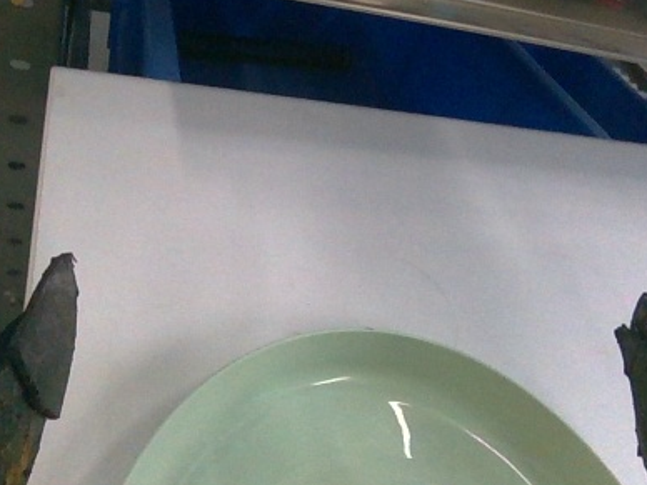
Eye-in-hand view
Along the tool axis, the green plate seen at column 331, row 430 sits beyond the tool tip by 8 centimeters.
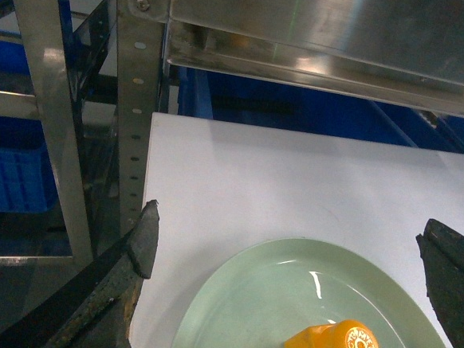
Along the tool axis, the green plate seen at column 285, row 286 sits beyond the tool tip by 8 centimeters.
